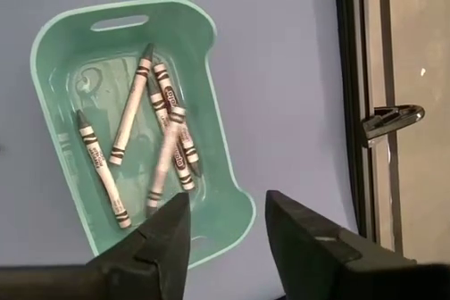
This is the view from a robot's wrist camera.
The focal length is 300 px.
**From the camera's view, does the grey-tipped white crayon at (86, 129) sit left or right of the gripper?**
left

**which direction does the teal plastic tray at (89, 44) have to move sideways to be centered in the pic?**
right

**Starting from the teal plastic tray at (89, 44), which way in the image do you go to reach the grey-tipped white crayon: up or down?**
down

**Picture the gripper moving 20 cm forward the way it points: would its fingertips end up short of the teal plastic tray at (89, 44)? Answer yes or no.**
no

